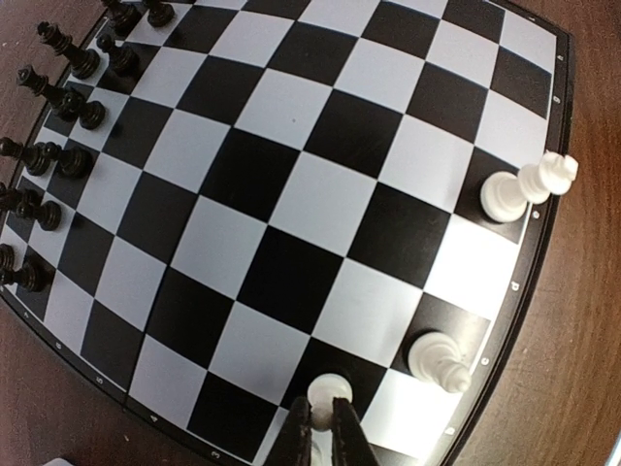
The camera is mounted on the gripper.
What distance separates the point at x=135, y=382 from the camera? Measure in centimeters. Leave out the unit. 12.0
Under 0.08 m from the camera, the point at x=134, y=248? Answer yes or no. No.
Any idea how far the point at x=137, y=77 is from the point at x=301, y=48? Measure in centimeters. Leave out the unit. 8.5
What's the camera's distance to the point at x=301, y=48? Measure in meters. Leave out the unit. 0.130
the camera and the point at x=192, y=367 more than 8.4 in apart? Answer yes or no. No.
